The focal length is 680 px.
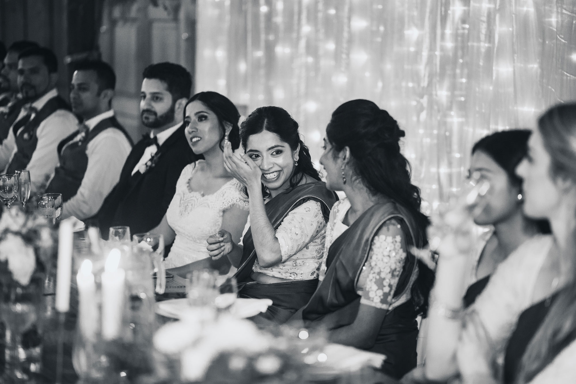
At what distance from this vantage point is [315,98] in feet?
16.1

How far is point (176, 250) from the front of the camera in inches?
128

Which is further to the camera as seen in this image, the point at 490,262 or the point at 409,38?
the point at 409,38

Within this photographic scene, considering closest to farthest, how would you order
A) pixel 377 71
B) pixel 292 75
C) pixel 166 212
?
pixel 166 212
pixel 377 71
pixel 292 75

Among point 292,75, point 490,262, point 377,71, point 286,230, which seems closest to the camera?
point 490,262

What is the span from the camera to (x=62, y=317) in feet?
4.76

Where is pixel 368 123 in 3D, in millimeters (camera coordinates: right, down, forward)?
(270, -229, 2273)

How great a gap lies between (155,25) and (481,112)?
3.86m

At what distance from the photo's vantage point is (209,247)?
8.61ft

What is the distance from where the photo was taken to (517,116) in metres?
3.42

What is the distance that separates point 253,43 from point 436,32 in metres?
2.12

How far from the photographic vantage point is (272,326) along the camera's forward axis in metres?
1.55

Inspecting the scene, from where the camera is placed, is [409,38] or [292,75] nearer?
[409,38]

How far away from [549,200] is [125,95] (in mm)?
5899

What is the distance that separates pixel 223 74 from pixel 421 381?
14.9ft

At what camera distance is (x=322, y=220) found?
2.69 m

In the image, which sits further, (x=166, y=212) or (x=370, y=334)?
(x=166, y=212)

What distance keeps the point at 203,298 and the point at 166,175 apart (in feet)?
8.50

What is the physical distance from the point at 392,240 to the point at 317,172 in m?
0.84

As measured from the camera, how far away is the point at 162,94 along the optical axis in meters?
4.18

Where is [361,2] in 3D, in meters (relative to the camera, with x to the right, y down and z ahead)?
(0.48, -1.23, 4.41)

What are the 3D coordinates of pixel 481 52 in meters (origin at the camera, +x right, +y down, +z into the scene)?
(1.02, -0.73, 3.57)

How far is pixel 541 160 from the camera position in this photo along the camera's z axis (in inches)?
57.5
